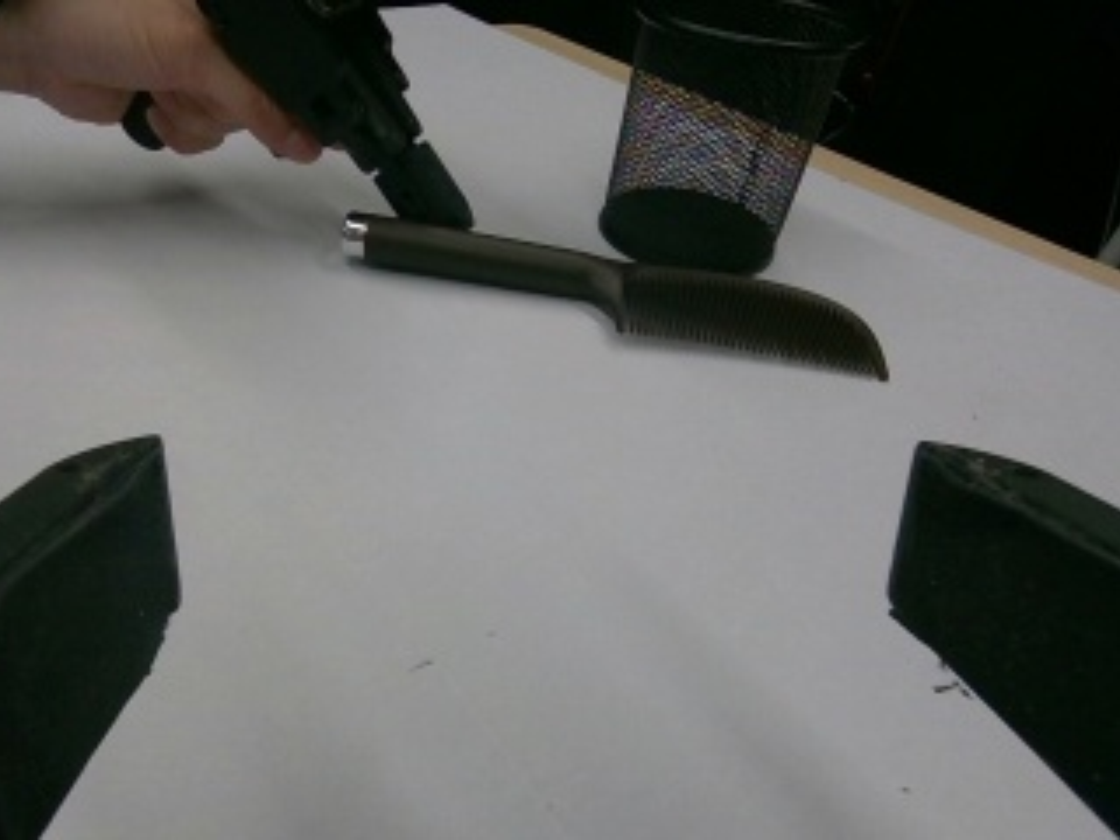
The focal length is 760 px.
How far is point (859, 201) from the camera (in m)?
0.416
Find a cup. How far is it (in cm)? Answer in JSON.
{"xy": [740, 61], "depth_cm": 27.5}
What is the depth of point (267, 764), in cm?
16.1
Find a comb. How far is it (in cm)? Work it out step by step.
Pixel: (754, 316)
Opposite edges: (344, 241), (878, 340)
Apparent size = sqrt((878 - 344)^2 + (340 - 241)^2) = 543 px
Actual size ≈ 21.6 cm
Depth = focal length * actual size / apparent size = 760 * 21.6 / 543 = 30.2 cm
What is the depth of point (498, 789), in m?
0.161
